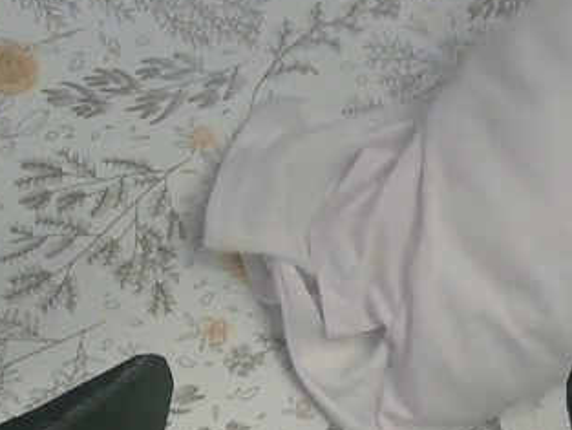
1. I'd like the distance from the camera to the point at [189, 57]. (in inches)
16.9 inches
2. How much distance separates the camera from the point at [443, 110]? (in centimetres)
42.3 centimetres
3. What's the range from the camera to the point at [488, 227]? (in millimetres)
390 millimetres
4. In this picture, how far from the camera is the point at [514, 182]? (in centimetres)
38.6 centimetres
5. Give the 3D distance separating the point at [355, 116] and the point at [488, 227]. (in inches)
4.4 inches
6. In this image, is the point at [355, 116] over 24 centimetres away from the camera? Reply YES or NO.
YES
